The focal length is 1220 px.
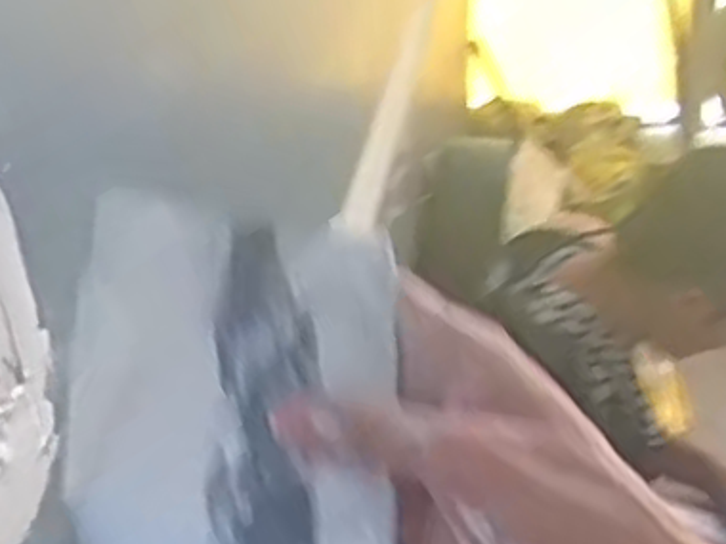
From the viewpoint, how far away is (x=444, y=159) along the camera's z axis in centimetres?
166.5

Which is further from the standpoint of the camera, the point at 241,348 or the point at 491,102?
the point at 491,102

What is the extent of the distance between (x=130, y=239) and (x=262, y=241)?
4.4 cm

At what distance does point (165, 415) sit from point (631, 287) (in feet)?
3.253

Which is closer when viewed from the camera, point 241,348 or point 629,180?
point 241,348

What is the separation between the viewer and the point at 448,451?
0.356 m

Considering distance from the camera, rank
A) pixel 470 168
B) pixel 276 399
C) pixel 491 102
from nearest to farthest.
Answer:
pixel 276 399 → pixel 470 168 → pixel 491 102

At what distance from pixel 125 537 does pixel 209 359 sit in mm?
62

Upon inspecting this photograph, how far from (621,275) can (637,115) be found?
1037 millimetres

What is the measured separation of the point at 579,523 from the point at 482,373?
57mm

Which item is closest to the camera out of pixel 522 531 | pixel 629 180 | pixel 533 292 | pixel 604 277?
pixel 522 531

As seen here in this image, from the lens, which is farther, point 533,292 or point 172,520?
point 533,292

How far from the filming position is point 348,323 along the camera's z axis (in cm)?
40.3

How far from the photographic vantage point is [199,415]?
1.278 feet

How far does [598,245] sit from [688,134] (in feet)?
3.271

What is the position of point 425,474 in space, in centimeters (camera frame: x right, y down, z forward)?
(1.8, 6.0, 36.0)

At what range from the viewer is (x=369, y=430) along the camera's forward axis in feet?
1.206

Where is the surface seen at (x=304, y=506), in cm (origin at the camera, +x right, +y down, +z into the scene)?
(-1.8, 7.4, 38.2)

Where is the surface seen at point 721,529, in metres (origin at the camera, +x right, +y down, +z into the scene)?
(0.422, 0.304, 1.438)

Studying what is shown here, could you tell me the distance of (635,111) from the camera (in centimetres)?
228.7

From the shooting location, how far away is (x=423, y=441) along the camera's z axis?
1.178 ft

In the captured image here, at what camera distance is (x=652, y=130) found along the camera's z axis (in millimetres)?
2190

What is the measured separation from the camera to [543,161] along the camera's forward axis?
1.831 meters
